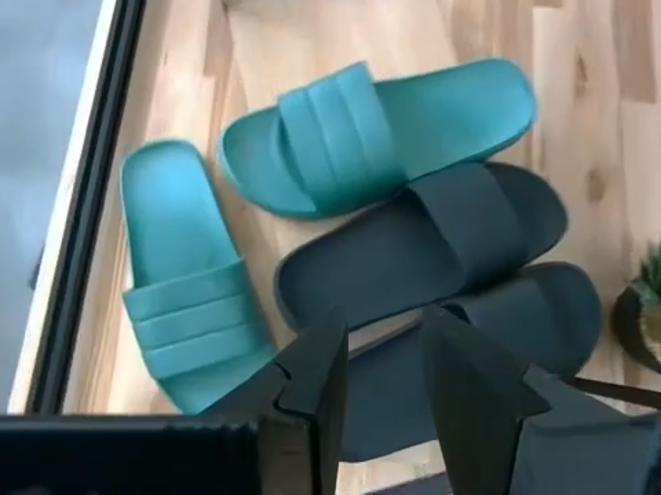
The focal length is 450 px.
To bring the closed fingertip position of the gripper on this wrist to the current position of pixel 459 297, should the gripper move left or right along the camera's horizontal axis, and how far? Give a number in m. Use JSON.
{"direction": "right", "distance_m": 0.077}

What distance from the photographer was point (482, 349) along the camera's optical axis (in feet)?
0.262

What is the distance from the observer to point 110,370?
39.9 cm

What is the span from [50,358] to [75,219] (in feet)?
0.406

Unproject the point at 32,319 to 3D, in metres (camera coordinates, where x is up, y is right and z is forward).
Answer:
(-0.063, -0.259, 0.397)

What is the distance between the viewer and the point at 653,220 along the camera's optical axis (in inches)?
16.78

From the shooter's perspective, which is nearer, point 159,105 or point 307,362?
point 307,362

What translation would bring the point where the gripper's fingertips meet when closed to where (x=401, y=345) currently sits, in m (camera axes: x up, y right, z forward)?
(-0.053, 0.037, 0.219)

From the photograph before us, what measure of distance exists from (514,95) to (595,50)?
0.178m

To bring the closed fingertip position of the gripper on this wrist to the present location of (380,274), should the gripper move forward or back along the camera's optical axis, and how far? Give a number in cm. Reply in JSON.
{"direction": "forward", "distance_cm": 22.6}

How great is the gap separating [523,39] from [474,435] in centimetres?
50.5

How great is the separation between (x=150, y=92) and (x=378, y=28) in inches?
9.14

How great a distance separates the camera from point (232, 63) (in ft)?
1.506

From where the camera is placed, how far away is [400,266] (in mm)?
335

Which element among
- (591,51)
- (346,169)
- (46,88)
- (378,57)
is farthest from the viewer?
(46,88)

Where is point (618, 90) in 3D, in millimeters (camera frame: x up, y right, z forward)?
(167, 306, 455)

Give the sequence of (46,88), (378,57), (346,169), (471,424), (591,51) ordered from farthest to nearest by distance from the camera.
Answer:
(46,88) > (591,51) > (378,57) > (346,169) > (471,424)

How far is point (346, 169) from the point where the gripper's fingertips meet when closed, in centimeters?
23.7

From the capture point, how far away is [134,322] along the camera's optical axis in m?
0.360

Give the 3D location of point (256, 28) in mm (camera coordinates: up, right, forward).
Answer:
(204, -68, 418)

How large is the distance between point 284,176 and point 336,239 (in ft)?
0.224

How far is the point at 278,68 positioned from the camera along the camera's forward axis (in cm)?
40.9

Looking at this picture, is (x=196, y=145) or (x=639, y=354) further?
(x=196, y=145)

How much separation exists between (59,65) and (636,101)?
5.396ft

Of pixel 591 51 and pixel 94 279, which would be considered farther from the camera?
pixel 591 51

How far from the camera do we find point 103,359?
40.0 centimetres

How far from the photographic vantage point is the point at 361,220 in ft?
1.143
